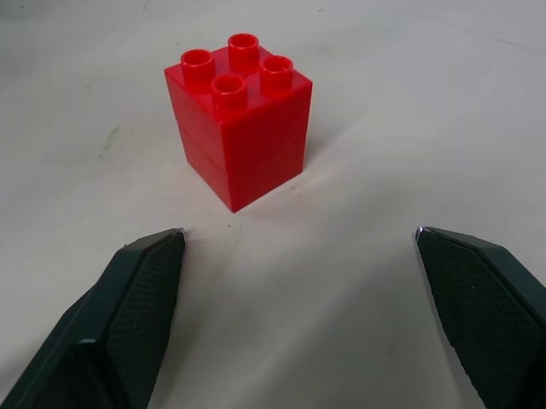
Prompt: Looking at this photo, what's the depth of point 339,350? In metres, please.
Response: 0.082 m

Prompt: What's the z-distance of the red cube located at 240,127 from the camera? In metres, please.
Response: 0.085 m

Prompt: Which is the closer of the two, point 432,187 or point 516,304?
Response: Point 516,304

